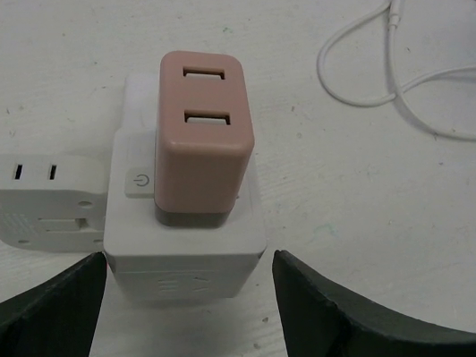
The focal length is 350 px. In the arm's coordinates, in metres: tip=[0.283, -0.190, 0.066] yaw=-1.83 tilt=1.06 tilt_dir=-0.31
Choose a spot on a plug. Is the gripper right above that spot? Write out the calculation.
Plug: pixel (39, 201)
Spot straight below the gripper: (190, 258)
Error right in the picture ≈ -0.062 m
Error up in the picture ≈ 0.022 m
Picture right, in the arm's axes = (cos(yaw), sin(yaw)) = (cos(-1.83), sin(-1.83)) = (-0.256, -0.967)
Picture up, in the arm's axes = (-sin(yaw), cos(yaw)) = (0.967, -0.256)
Move = error right * picture right + error up * picture up = -0.062 * (-0.256, -0.967) + 0.022 * (0.967, -0.256) = (0.037, 0.054) m
Goal = tip + move = (0.283, -0.190) + (0.037, 0.054) = (0.320, -0.136) m
Distance to move = sqrt(0.037^2 + 0.054^2) = 0.065 m
Lined up (within 0.02 m)? 0.065 >= 0.02, so no
